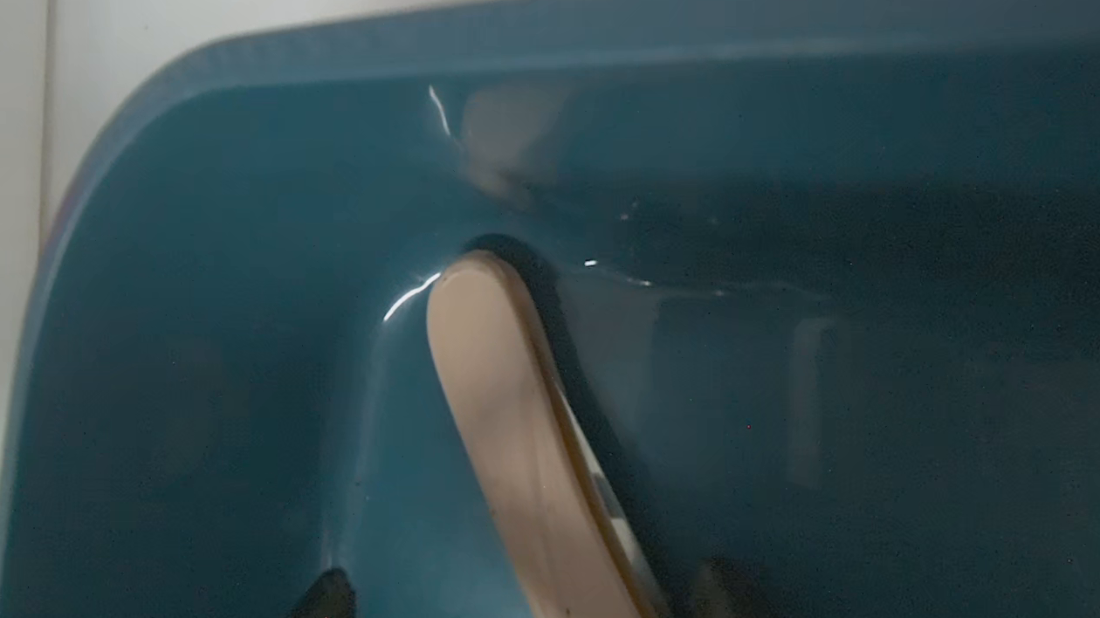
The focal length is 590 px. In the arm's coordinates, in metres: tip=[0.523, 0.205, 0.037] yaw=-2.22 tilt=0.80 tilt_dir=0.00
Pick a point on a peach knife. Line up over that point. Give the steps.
Peach knife: at (514, 444)
Going straight down, the gripper lands at: (512, 586)
Offset right in the picture ≈ 0.000 m
Offset up in the picture ≈ 0.021 m
Picture right, in the arm's axes = (cos(yaw), sin(yaw)) = (cos(-2.22), sin(-2.22)) = (-0.605, -0.797)
Picture up, in the arm's axes = (-sin(yaw), cos(yaw)) = (0.797, -0.605)
Move = offset right · picture right + offset up · picture up = 0.000 · (-0.605, -0.797) + 0.021 · (0.797, -0.605) = (0.017, -0.013) m
New position = tip + move = (0.523, 0.205) + (0.017, -0.013) = (0.540, 0.192) m
Length of the move = √(0.017² + (-0.013)²) = 0.021 m
Lined up before the move (within 0.02 m)? 0.021 ≥ 0.02, so no
